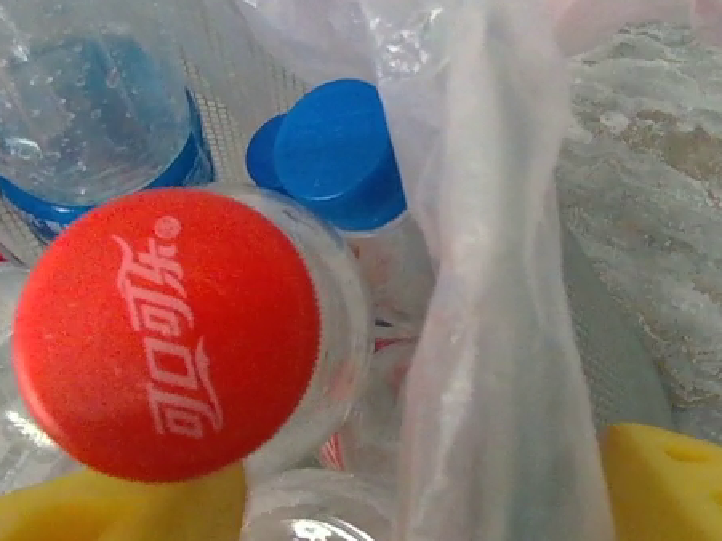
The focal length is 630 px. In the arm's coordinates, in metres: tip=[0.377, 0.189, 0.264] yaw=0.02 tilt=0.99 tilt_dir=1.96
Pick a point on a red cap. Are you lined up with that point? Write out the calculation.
Red cap: at (167, 335)
Going straight down, the gripper lands at: (423, 458)
Error right in the image ≈ 0.003 m
Error up in the image ≈ 0.006 m
Image right, in the arm's axes = (cos(yaw), sin(yaw)) = (cos(0.02), sin(0.02)) = (1.000, 0.020)
Image up, in the arm's axes = (-sin(yaw), cos(yaw)) = (-0.020, 1.000)
Move = error right · image right + error up · image up = 0.003 · (1.000, 0.020) + 0.006 · (-0.020, 1.000) = (0.003, 0.006) m
Target = tip + move = (0.377, 0.189) + (0.003, 0.006) = (0.380, 0.195) m
Length of the move = √(0.003² + 0.006²) = 0.007 m
Lined up (within 0.02 m)? 0.007 < 0.02, so yes
